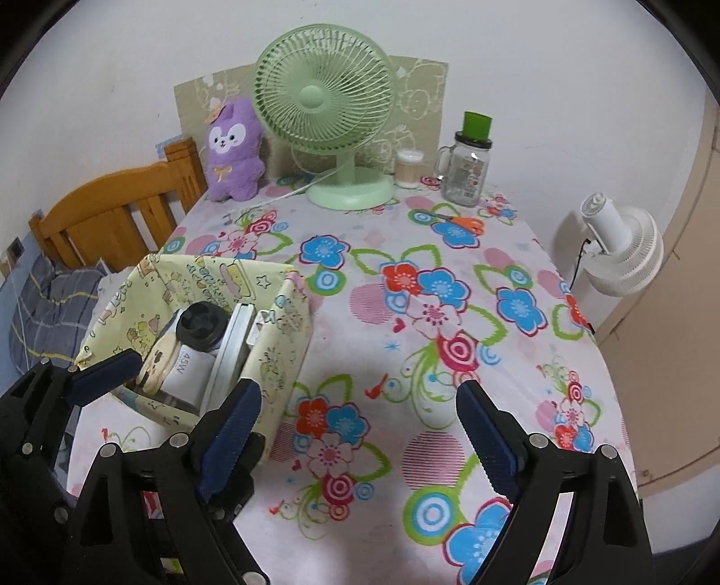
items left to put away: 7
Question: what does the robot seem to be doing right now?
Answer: it's hard to say, but the open gripper is over the table with nothing held, maybe about to pick something up.

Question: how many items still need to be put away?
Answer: there are 7 items left to put away.

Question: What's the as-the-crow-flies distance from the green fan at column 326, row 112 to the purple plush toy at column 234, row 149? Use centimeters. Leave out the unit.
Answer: 23.9

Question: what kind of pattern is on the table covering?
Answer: colorful flowers and circles

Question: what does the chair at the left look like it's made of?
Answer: it looks like it's made of wood.

